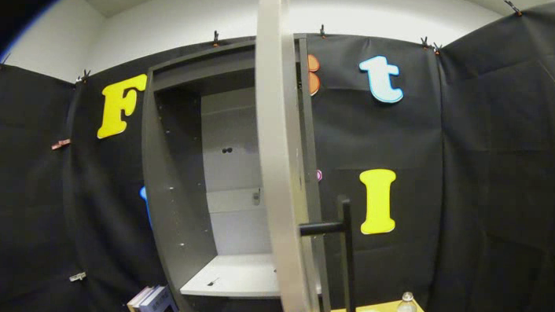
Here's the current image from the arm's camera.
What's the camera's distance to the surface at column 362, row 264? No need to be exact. Roughly 96 centimetres.
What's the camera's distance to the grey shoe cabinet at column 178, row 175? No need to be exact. Roughly 64 centimetres.
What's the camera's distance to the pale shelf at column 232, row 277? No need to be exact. Roughly 58 centimetres.
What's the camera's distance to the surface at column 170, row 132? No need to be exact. Roughly 63 centimetres.
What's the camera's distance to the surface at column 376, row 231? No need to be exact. Roughly 97 centimetres.
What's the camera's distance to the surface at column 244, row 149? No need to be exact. Roughly 78 centimetres.
